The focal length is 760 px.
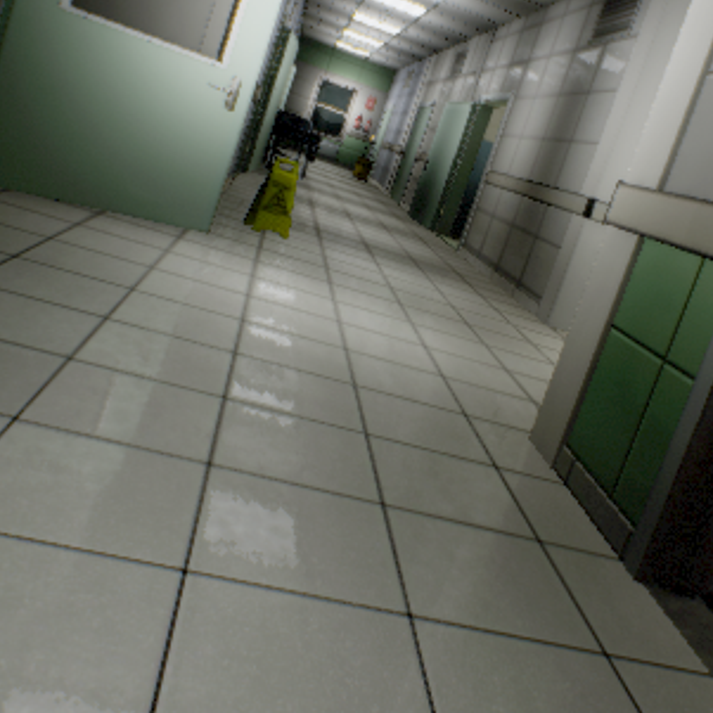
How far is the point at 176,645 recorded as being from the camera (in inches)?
58.5

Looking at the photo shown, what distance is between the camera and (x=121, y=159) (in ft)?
15.5

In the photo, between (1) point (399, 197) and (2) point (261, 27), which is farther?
(1) point (399, 197)

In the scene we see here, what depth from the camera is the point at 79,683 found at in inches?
52.9

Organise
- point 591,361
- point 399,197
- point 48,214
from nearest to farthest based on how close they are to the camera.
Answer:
point 591,361
point 48,214
point 399,197

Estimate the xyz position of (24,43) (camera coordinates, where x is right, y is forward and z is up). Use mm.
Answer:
(-1828, 4236, 1757)

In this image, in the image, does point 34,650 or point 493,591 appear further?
point 493,591

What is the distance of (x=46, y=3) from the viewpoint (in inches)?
165

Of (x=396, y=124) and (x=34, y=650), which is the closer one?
(x=34, y=650)

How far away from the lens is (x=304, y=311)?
4121 millimetres

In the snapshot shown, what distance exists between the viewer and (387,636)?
1.69 meters

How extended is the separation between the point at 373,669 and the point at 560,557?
90cm

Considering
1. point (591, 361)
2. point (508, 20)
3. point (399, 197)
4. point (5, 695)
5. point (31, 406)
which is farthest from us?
point (399, 197)

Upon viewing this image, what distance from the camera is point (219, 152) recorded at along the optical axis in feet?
16.4

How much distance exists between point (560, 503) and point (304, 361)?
1223 millimetres

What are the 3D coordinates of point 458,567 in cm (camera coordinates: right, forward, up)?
(28, 205, -54)

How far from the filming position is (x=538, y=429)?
125 inches

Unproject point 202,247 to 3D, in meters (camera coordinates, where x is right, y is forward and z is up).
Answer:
(-0.95, 4.86, 0.71)

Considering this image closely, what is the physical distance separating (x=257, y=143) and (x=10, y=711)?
32.0 feet

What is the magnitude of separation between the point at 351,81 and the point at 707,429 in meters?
21.7

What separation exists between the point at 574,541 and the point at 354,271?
146 inches

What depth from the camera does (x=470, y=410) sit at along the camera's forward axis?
3364mm

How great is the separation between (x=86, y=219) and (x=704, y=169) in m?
3.50
